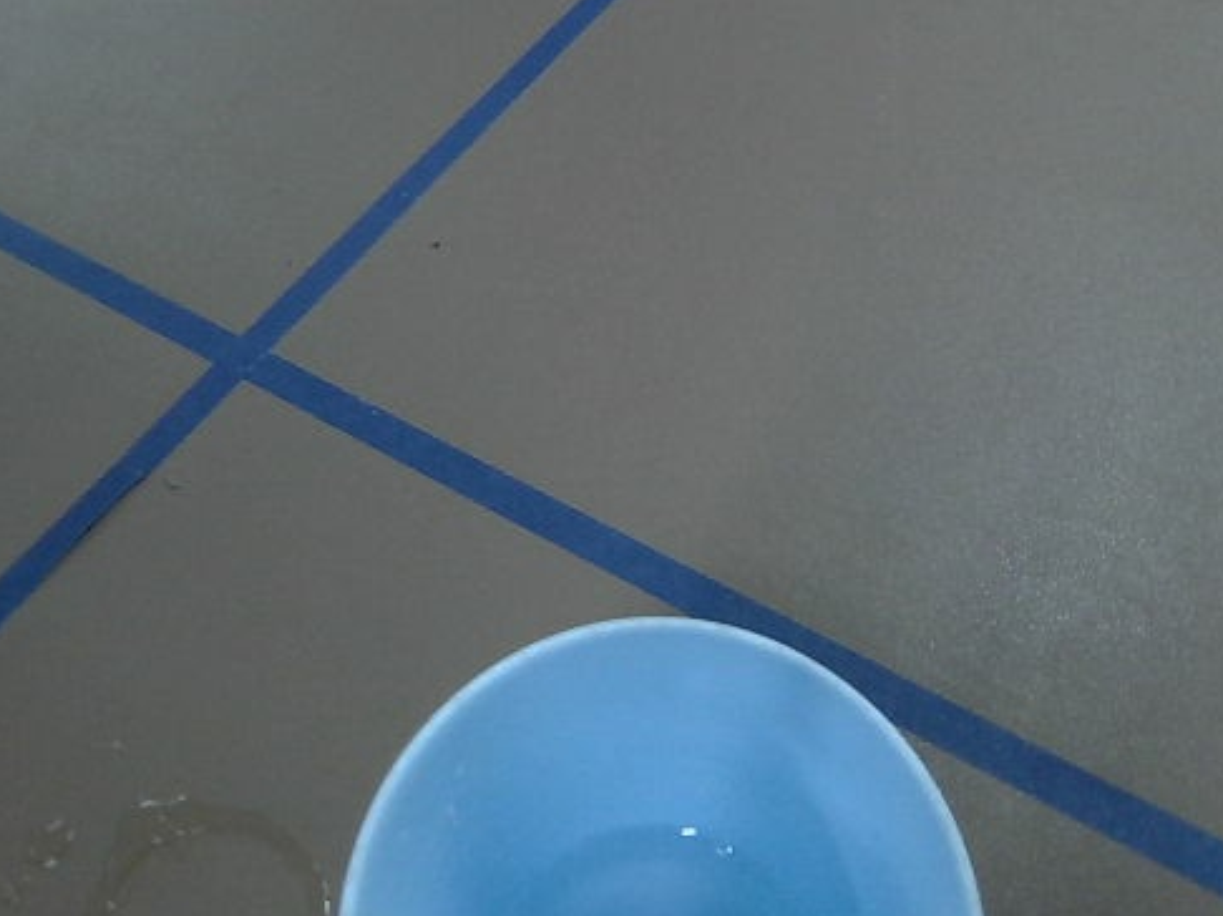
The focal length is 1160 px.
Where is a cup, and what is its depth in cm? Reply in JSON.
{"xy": [658, 821], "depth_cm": 20.6}
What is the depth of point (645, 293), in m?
0.304
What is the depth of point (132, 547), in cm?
26.9
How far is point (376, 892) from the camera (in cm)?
14.9
